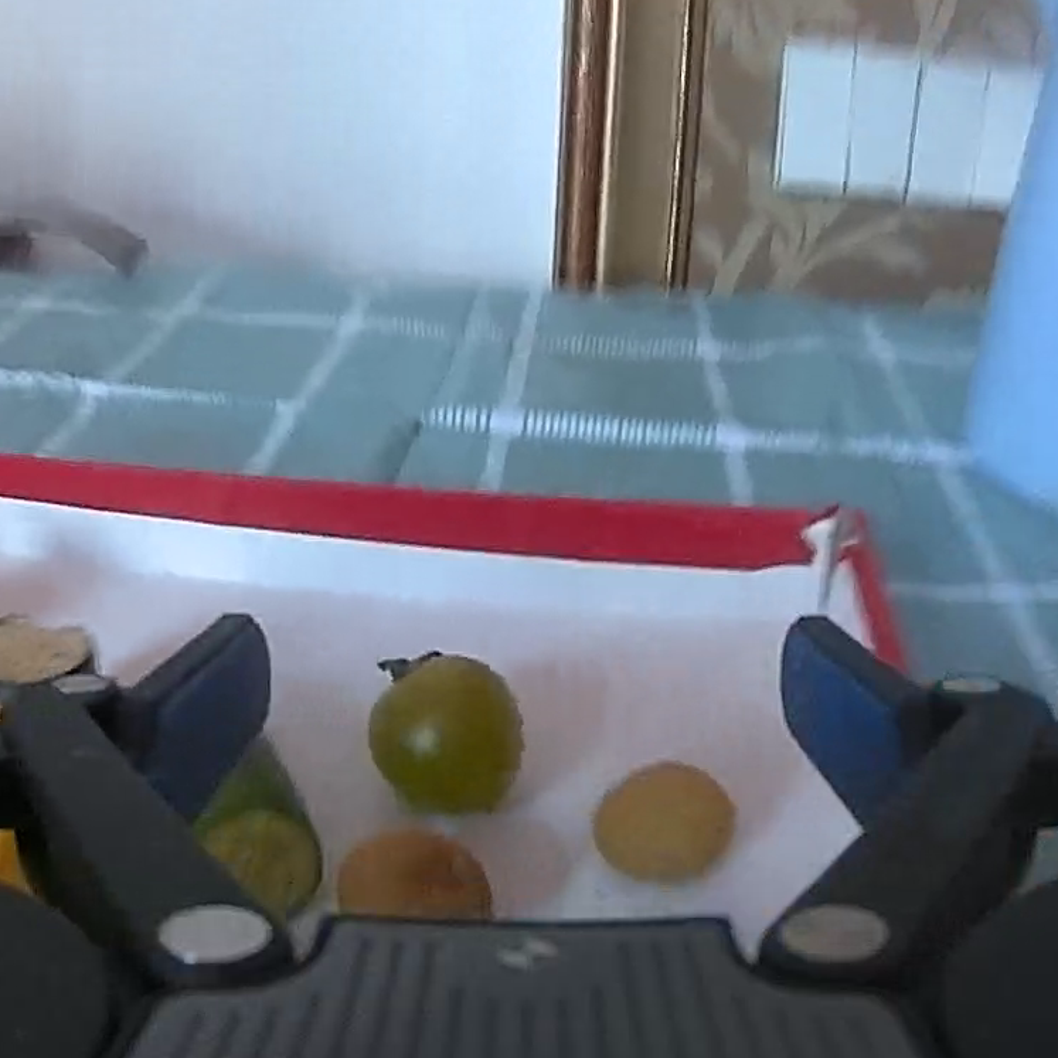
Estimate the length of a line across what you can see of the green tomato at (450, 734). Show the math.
Real size ≈ 3.5 cm
Edges: (368, 734), (523, 734)
Apparent size = 523 - 368 = 155 px
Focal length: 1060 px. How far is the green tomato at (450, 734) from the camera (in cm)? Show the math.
Depth = focal length * real size / apparent size = 1060 * 3.5 / 155 = 23.9 cm
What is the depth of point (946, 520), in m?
0.375
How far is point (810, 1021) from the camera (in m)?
0.049
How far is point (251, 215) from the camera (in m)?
0.770
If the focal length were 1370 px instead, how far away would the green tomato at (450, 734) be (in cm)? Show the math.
Depth = focal length * real size / apparent size = 1370 * 3.5 / 155 = 30.9 cm
